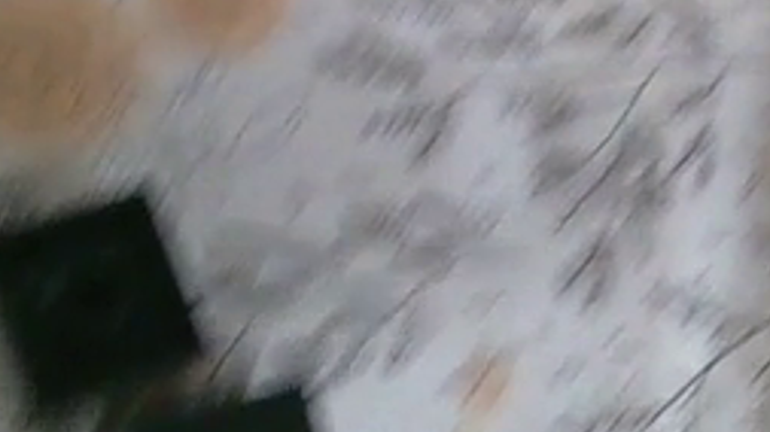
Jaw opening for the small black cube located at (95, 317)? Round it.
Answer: The small black cube located at (95, 317): about 3 cm.
